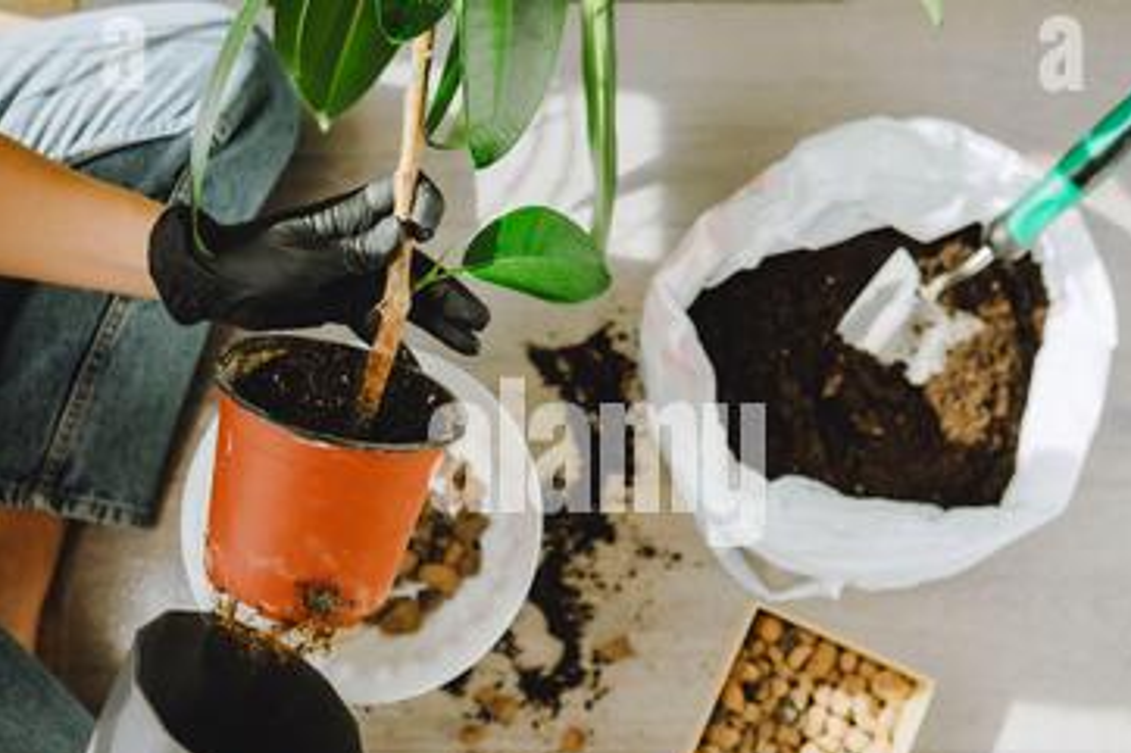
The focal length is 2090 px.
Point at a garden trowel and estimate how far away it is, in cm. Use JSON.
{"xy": [1010, 235], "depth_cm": 124.4}
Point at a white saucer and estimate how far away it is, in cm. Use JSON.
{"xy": [467, 610], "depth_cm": 129.1}
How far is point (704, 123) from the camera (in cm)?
142.0
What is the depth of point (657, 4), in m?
1.432
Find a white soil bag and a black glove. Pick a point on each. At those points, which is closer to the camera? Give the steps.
White soil bag: at (835, 214), depth ≈ 133.0 cm
Black glove: at (310, 267), depth ≈ 114.5 cm
Depths: 114.5 < 133.0
Answer: black glove
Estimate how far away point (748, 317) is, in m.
1.328
